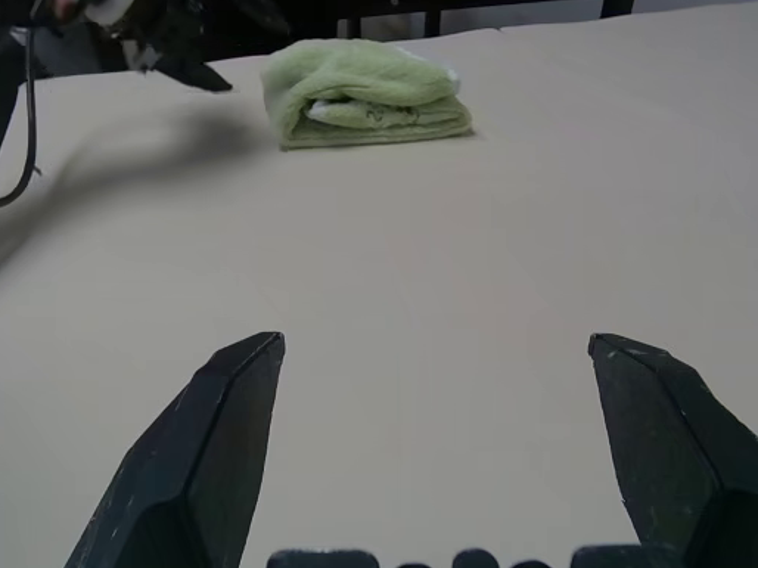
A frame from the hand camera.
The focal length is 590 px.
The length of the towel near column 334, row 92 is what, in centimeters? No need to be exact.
16 cm
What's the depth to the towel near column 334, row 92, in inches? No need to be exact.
19 in
